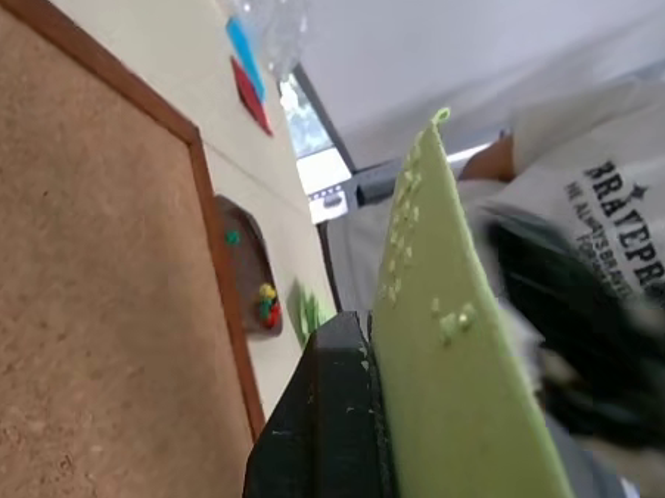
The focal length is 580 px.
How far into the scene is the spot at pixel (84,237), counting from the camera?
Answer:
20.1 cm.
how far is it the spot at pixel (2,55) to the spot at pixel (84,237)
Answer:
It's about 6.4 cm.
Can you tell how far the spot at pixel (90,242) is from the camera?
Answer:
Depth: 20.4 cm.
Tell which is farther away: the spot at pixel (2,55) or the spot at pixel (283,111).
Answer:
That's the spot at pixel (283,111).
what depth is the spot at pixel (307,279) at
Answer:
Approximately 58.5 cm.
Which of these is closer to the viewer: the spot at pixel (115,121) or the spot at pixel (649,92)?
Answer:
That's the spot at pixel (115,121).
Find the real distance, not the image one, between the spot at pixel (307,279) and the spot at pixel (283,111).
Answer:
About 22.8 cm apart.
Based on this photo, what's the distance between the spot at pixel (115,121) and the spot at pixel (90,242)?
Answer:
approx 7.4 cm
